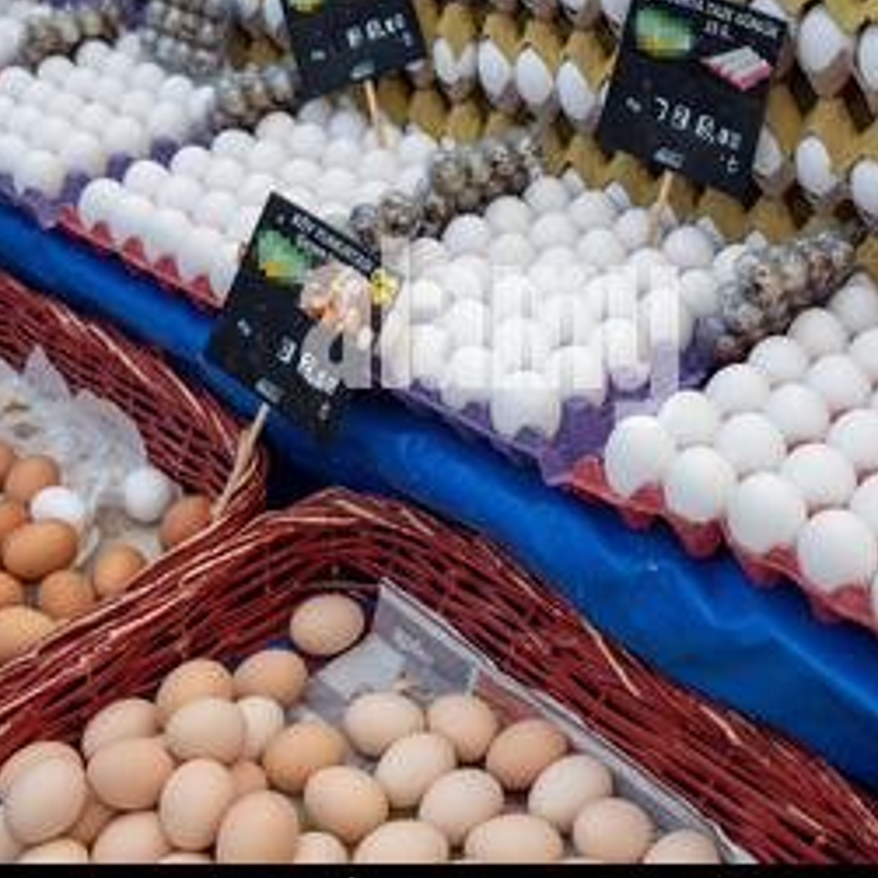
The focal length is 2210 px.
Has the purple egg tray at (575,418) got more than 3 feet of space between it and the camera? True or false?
True.

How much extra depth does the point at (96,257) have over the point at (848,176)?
Approximately 0.8 feet.

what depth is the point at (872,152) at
Approximately 4.7 feet.

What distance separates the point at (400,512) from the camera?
Approximately 4.7 feet.

